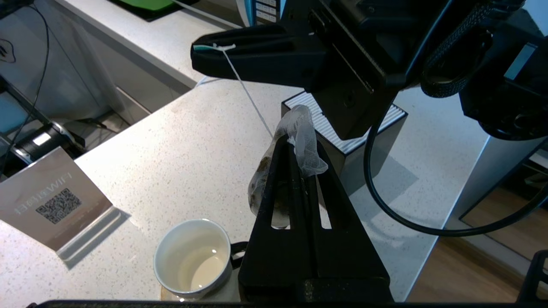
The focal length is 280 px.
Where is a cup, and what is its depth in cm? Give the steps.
Position in the image: (192, 256)
Edges: (174, 226), (212, 290)
Size in the image = sqrt((212 - 174)^2 + (290 - 226)^2) = 74 px
True size ≈ 9.1 cm
Depth = focal length * true size / size in the image = 280 * 9.1 / 74 = 34.4 cm
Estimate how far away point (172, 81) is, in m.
0.79
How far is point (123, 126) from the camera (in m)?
1.57
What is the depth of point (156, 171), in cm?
51.8
